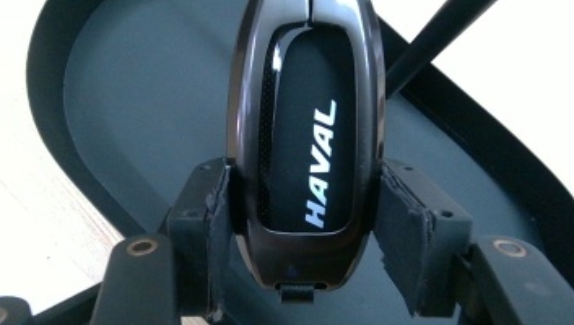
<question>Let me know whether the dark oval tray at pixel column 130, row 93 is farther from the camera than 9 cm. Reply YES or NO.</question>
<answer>YES</answer>
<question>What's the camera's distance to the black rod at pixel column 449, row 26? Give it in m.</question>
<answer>0.123</answer>
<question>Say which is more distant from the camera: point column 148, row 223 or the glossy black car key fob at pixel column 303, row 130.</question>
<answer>point column 148, row 223</answer>
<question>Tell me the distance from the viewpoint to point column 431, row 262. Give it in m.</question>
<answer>0.072</answer>
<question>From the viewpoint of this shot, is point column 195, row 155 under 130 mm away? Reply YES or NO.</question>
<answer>NO</answer>
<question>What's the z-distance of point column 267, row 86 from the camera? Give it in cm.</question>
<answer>8.8</answer>
